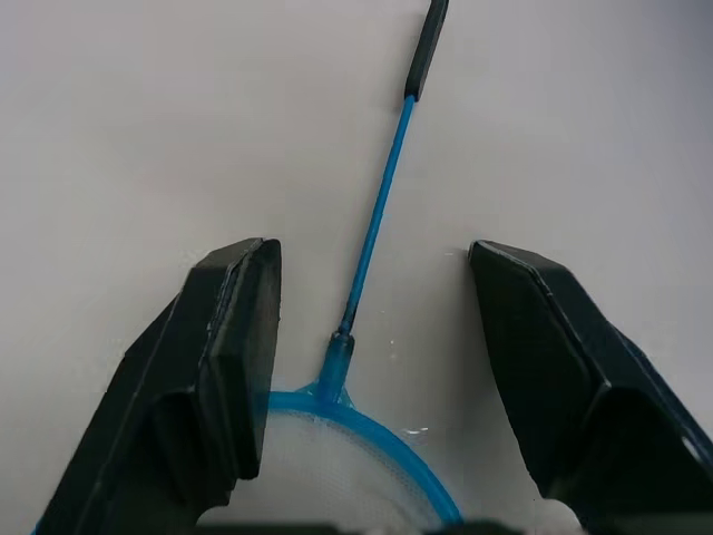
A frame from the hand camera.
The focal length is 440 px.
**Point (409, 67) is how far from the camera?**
Roughly 0.114 m.

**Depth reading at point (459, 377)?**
Somewhere near 0.092 m.

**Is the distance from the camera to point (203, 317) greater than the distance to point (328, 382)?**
nope

